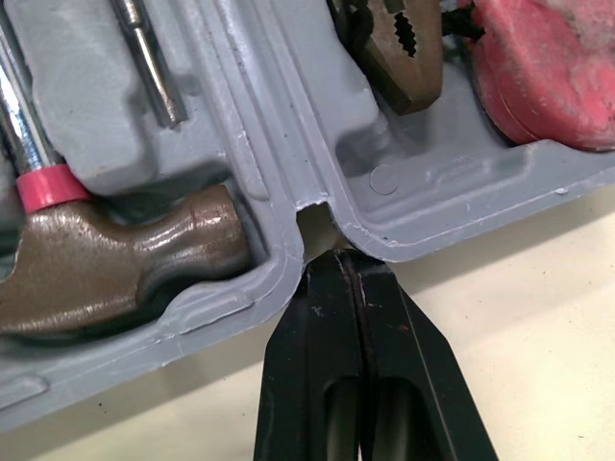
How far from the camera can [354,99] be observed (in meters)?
0.090

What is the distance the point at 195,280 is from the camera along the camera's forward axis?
0.081 m

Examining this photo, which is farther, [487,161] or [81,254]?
[487,161]

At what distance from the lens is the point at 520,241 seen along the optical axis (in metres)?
0.110

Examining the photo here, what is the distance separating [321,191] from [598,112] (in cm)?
7.2

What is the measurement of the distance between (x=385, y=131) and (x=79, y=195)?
0.073 m

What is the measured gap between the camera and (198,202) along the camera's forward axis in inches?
3.18

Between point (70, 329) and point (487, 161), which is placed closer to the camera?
point (70, 329)

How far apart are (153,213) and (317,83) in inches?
1.95

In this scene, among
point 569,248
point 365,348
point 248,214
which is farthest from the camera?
point 569,248

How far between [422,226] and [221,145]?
0.050 metres

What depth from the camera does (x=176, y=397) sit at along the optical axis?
0.334ft

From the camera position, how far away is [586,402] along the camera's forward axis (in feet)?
0.364

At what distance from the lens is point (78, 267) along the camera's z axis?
77 millimetres

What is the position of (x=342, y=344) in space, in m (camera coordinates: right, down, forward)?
(0.006, 0.019, 0.063)

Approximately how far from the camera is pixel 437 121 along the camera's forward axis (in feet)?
0.341

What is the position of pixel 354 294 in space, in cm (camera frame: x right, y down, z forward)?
(1.0, 1.3, 7.8)

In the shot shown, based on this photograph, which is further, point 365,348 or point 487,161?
point 487,161

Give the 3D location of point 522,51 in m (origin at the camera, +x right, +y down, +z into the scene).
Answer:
(0.054, -0.045, 0.093)

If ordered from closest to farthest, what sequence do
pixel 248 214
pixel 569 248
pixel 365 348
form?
pixel 365 348
pixel 248 214
pixel 569 248

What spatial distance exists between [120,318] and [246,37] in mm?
66

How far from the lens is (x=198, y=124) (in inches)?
3.32

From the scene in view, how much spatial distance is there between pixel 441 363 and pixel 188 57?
0.079m
